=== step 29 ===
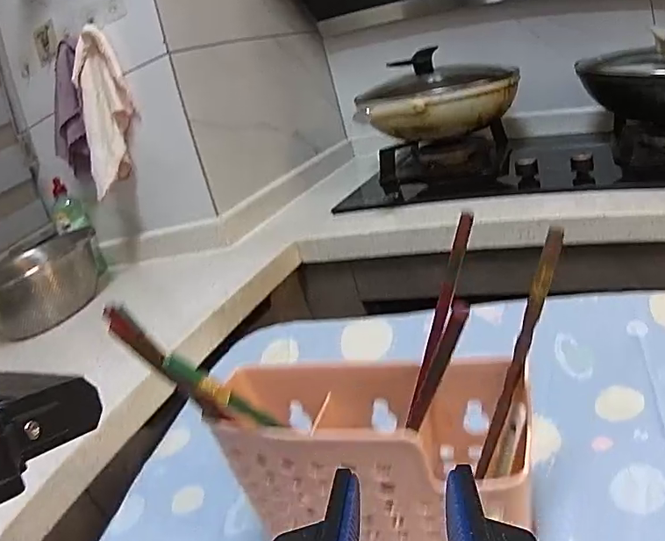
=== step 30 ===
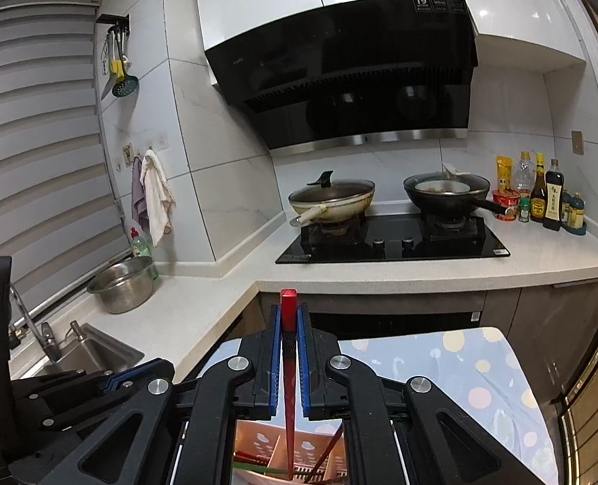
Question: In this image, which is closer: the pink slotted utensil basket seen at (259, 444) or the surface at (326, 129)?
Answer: pink slotted utensil basket seen at (259, 444)

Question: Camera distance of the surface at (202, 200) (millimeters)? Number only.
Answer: 768

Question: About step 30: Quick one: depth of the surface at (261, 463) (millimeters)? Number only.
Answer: 241

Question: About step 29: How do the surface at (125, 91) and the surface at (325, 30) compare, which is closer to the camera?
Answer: surface at (125, 91)

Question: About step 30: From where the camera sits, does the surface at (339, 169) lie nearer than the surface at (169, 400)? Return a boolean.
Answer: false

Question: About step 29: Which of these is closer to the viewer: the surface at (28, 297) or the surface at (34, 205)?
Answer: surface at (28, 297)

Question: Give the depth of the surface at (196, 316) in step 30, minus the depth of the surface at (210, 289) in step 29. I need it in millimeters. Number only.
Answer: -146

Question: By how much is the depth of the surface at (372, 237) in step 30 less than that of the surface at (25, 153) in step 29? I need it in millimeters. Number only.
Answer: 168

